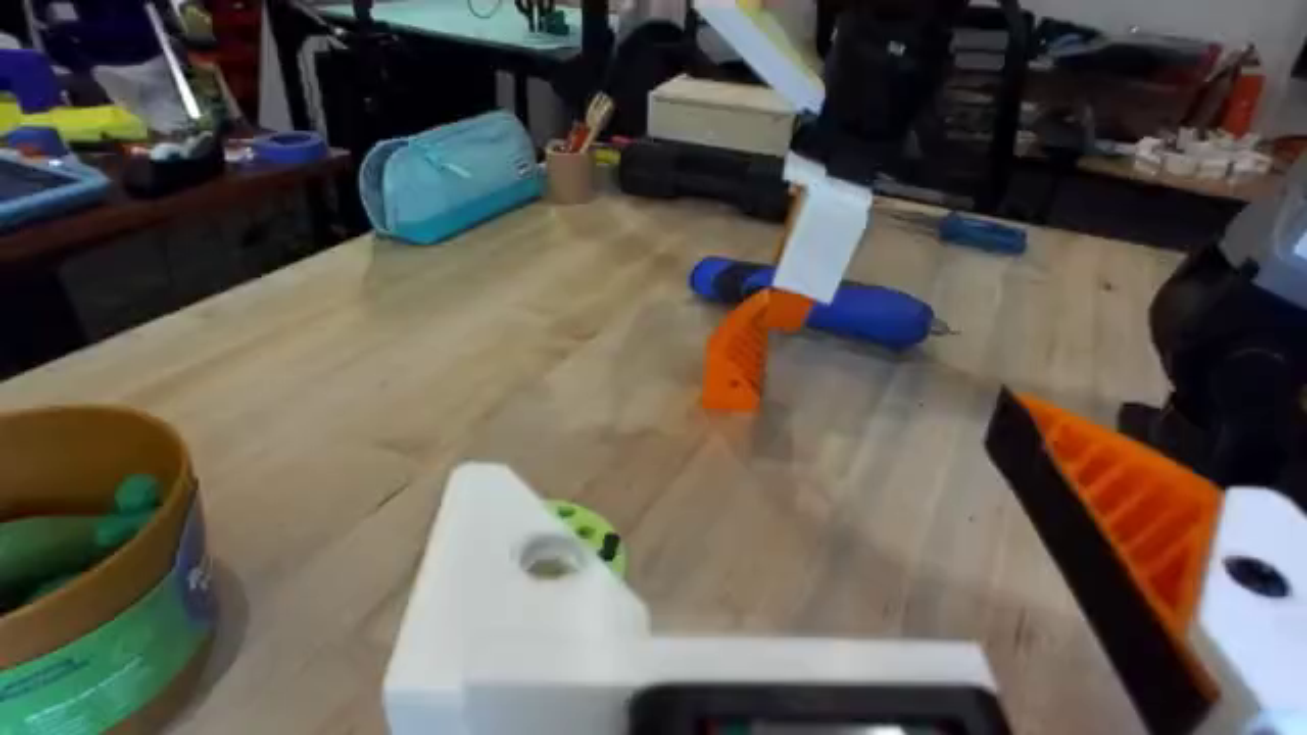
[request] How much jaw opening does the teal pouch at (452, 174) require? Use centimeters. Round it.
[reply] 10
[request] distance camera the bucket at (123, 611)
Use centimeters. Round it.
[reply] 28
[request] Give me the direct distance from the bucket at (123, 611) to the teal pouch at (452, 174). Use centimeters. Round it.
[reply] 57
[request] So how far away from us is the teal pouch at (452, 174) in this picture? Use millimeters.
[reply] 768
